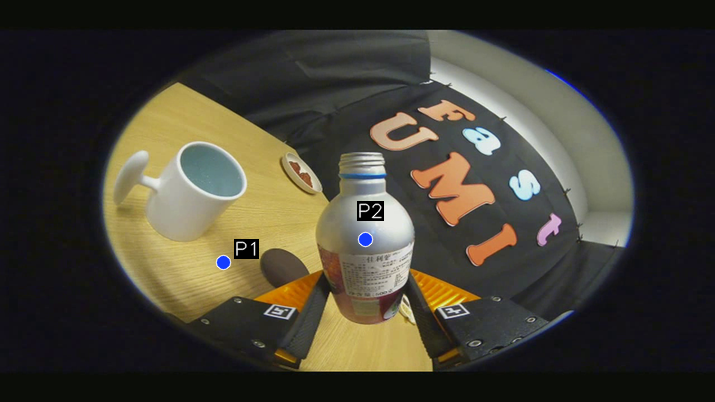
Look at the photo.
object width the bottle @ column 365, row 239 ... 6.1 cm
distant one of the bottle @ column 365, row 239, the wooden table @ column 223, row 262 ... the wooden table
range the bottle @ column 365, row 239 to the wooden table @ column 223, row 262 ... 18.2 cm
